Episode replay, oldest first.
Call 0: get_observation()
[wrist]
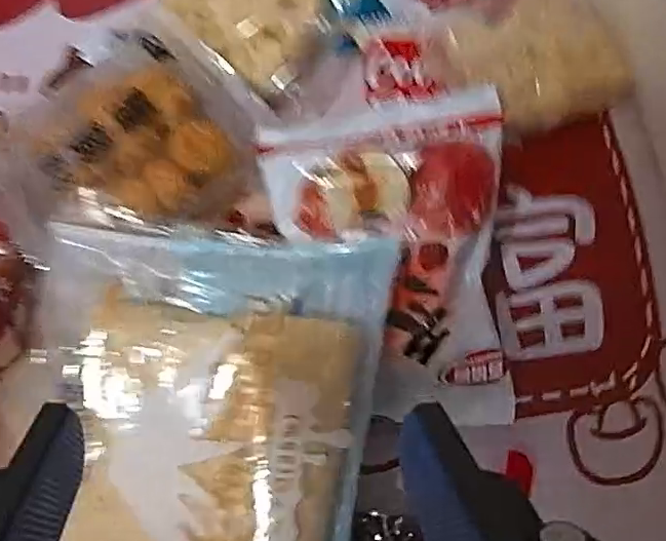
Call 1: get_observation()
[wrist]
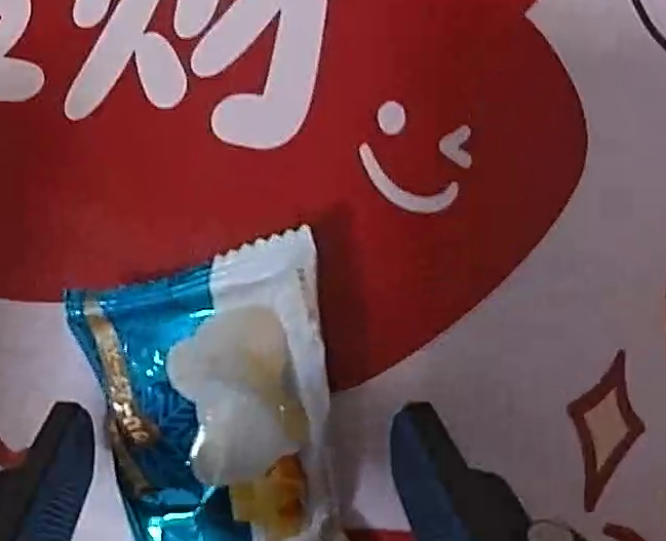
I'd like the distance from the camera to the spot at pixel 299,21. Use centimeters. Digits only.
14.5
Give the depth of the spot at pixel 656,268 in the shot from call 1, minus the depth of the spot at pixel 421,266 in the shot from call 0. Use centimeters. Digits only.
-6.6
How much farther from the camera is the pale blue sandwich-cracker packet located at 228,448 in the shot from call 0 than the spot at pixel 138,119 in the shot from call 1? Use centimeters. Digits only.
4.4
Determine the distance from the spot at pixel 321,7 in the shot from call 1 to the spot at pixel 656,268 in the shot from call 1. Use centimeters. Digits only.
10.3
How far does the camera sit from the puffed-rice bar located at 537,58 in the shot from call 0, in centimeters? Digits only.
23.4
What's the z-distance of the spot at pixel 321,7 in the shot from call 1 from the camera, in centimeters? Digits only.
14.6
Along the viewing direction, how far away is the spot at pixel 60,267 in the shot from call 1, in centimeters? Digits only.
13.3
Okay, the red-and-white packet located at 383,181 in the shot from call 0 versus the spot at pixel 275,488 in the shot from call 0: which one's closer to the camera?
spot at pixel 275,488 in the shot from call 0
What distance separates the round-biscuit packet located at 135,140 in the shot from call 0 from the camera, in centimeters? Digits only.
23.7
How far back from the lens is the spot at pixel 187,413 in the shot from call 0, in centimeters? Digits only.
18.9
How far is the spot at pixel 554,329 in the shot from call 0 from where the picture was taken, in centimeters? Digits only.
23.2
